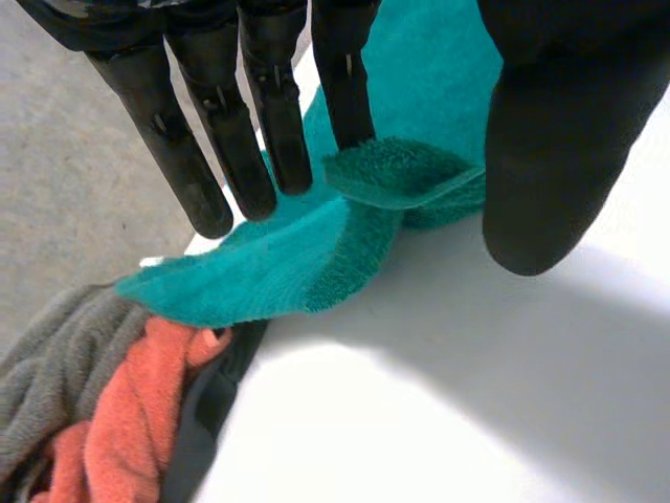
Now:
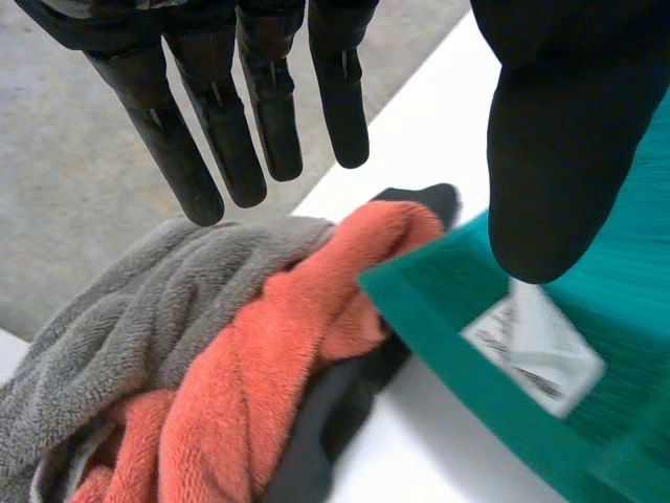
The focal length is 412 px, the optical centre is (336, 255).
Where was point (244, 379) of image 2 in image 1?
[139, 394]
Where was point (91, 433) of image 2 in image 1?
[28, 469]
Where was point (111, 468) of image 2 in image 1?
[49, 490]
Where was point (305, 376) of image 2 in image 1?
[179, 381]
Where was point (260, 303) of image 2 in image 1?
[143, 339]
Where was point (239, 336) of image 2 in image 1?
[131, 366]
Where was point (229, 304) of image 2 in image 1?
[121, 345]
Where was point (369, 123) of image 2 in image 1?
hidden
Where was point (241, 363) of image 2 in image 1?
[135, 384]
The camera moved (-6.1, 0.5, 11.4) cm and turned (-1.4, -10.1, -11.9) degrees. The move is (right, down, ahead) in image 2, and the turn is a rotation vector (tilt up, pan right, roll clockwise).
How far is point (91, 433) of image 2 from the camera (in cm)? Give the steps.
Same point in image 1: (28, 469)
Lens distortion: small
Corrected for the turn = (28, 469) rotated by (1.4, 10.1, 11.9) degrees = (100, 381)
Disparity in y = 381 - 433 = -52 px
Pixels from centre = 381 - 255 = 126 px
Depth = (focal length * move down - pixels from centre * move ahead) / disparity = (412 * 0.5 - 126 * 11.4) / (-52) = (206 - 1436.4) / (-52) = -1230.4 / (-52) = 23.7 cm
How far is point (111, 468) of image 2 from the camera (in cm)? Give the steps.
Same point in image 1: (49, 490)
Lens distortion: small
Corrected for the turn = (49, 490) rotated by (1.4, 10.1, 11.9) degrees = (113, 404)
Disparity in y = 404 - 468 = -64 px
Pixels from centre = 404 - 255 = 149 px
Depth = (focal length * move down - pixels from centre * move ahead) / disparity = (412 * 0.5 - 149 * 11.4) / (-64) = (206 - 1698.6) / (-64) = -1492.6 / (-64) = 23.3 cm
